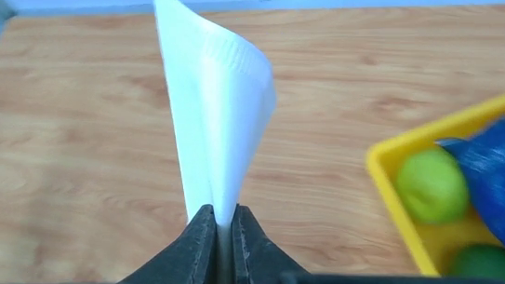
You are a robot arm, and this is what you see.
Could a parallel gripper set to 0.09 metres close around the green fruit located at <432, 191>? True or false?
True
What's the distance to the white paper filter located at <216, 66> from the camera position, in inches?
4.7 inches
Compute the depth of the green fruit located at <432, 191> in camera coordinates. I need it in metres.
0.351 metres
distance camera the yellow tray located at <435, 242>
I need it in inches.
15.4 inches
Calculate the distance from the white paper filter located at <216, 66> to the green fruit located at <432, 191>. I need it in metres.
0.303 metres
